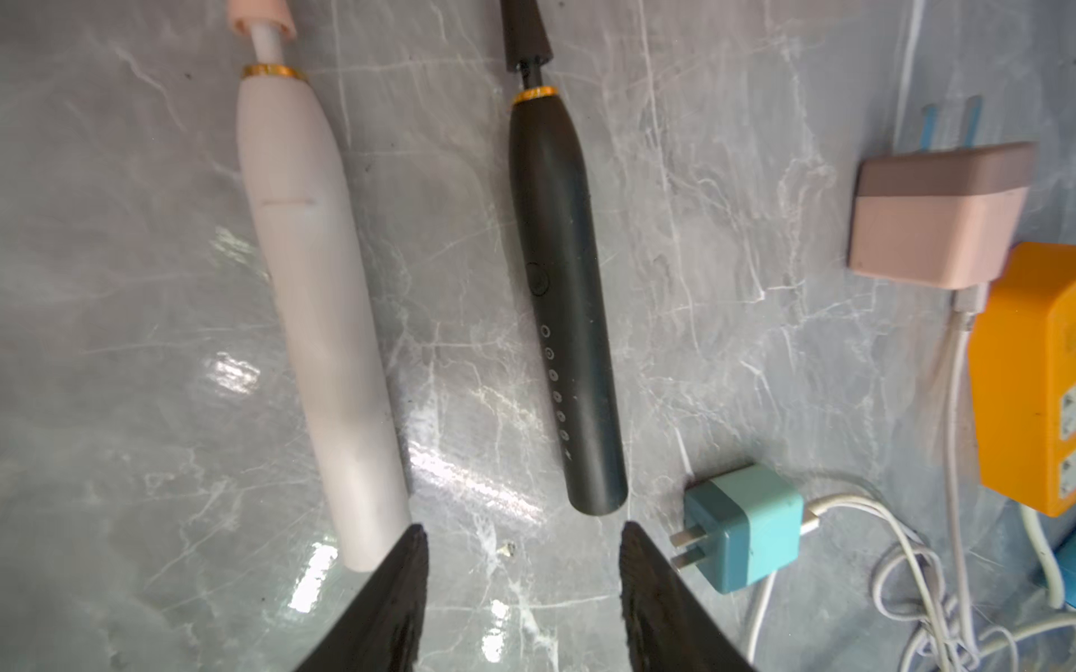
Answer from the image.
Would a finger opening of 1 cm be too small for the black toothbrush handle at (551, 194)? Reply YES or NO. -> YES
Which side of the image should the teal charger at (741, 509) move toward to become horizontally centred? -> left
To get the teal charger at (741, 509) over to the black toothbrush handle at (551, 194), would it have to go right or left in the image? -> left
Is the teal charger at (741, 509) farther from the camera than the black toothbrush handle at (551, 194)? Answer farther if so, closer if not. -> farther
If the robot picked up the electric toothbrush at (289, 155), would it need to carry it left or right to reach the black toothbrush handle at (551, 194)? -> right
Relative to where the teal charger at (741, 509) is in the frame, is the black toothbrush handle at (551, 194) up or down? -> up
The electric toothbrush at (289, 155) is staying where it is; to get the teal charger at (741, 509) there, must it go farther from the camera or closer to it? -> closer
